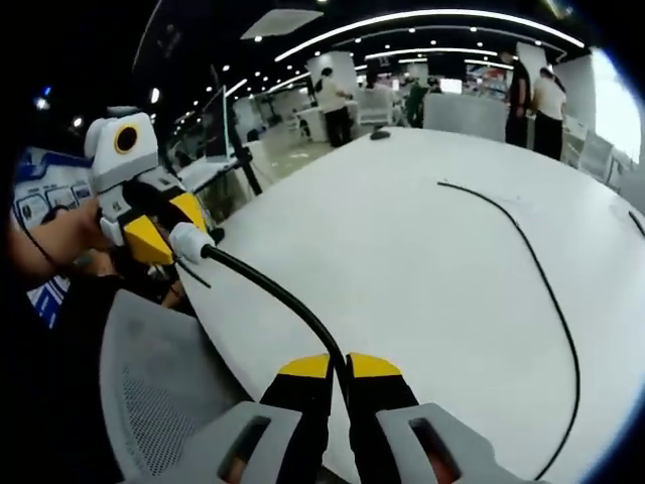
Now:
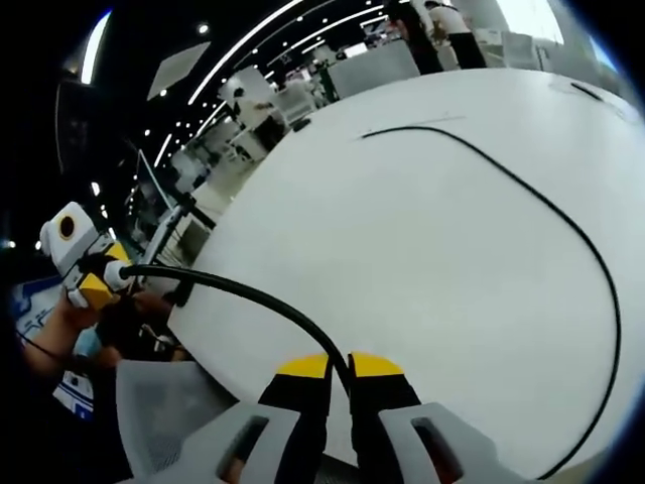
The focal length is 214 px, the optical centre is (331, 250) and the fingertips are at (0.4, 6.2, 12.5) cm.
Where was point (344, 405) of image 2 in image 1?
[342, 405]
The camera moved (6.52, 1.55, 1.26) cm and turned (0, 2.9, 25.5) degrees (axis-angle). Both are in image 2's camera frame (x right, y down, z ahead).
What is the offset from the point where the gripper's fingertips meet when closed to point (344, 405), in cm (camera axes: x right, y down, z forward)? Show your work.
Match in image 1: (342, 405)
Lens distortion: too large to triangulate
Depth ≈ 16.0 cm
Right of the camera ≈ 1.1 cm
Down from the camera ≈ 14.4 cm
Offset = (right, down, depth) - fingertips = (1.1, 14.4, 16.0) - (0.4, 6.2, 12.5) = (0.7, 8.2, 3.5) cm
Between the fingers? no
